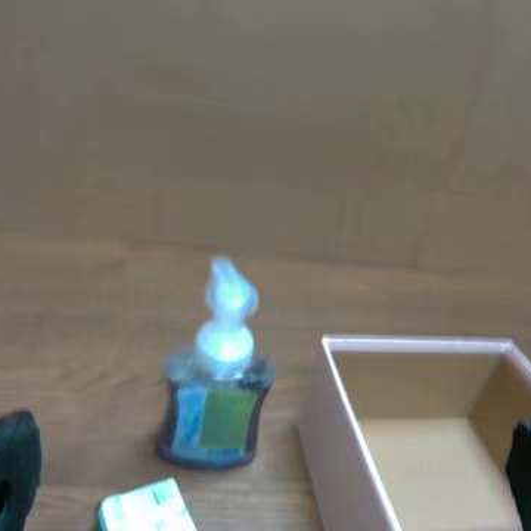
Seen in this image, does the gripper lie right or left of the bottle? right
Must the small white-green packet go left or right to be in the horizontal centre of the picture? right
